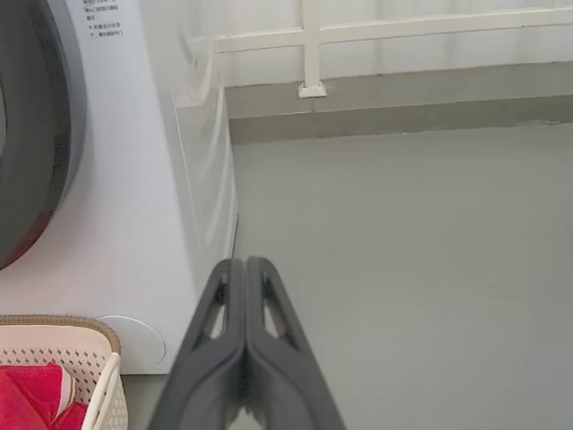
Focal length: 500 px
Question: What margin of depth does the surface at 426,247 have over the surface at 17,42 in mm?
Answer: 506 millimetres

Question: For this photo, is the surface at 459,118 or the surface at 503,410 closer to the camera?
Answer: The surface at 503,410

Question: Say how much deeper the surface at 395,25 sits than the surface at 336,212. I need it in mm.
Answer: 227 millimetres

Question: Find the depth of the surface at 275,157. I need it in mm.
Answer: 1196 millimetres

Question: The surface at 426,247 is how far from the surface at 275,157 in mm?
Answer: 460 millimetres

